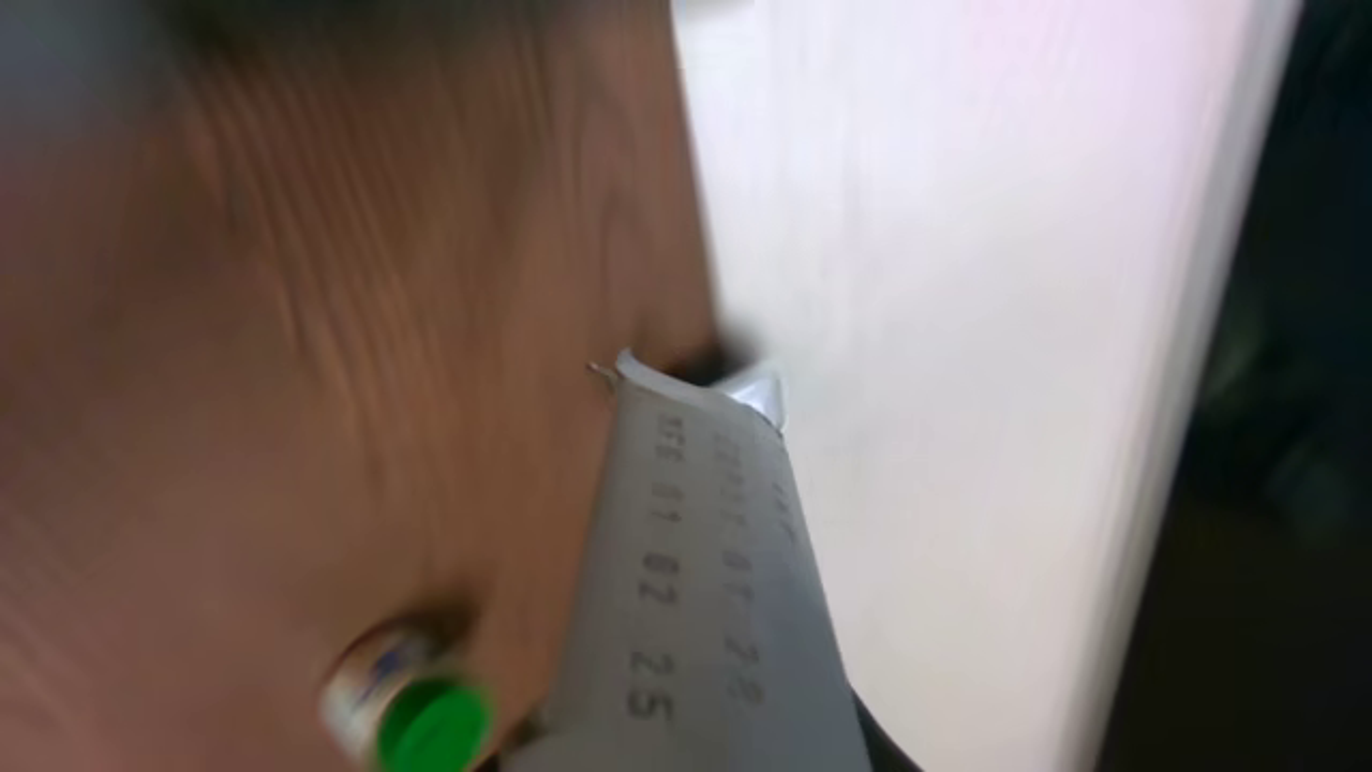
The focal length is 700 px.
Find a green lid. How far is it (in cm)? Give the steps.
Location: (436, 721)
Opposite edges: (380, 724), (489, 724)
Apparent size = 489 − 380 = 109 px
True size ≈ 6.5 cm
Distance = focal length × true size / apparent size = 700 × 6.5 / 109 = 41.7 cm
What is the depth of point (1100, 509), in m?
0.529
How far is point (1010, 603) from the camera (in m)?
0.641
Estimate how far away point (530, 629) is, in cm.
56.9
